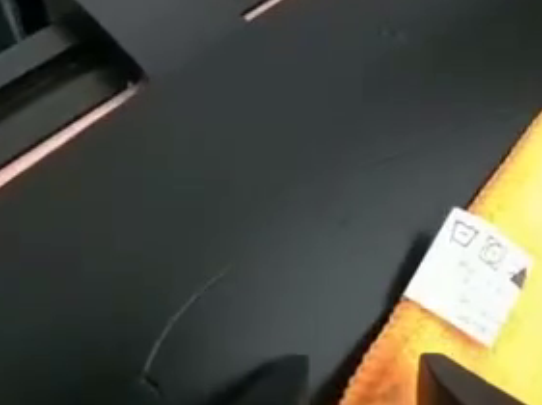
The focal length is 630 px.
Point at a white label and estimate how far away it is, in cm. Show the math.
Pixel: (473, 280)
Edges: (446, 321), (498, 230)
Size in pixels = √((498 - 446)² + (321 - 230)²) = 105 px
Physical size ≈ 2.2 cm
Distance from the camera = focal length × physical size / size in pixels = 630 × 2.2 / 105 = 13.2 cm
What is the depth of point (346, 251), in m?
0.12
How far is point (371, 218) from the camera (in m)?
0.13
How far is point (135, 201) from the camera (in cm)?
11.4
